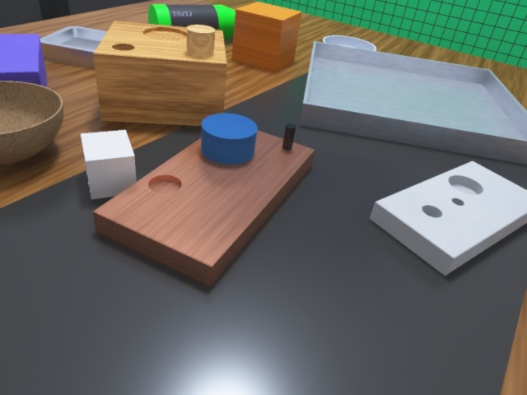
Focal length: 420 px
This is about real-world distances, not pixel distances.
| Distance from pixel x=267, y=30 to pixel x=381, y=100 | 14 cm |
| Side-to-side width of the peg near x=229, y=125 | 4 cm |
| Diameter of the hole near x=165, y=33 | 4 cm |
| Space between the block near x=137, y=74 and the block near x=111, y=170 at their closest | 6 cm |
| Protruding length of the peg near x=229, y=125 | 2 cm |
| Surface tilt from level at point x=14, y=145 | 77 deg |
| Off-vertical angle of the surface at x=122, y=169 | 0 deg |
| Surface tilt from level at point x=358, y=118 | 90 deg |
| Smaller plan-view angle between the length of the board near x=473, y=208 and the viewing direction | 49 deg |
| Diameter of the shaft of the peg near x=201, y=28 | 2 cm |
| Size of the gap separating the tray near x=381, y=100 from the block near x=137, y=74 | 7 cm |
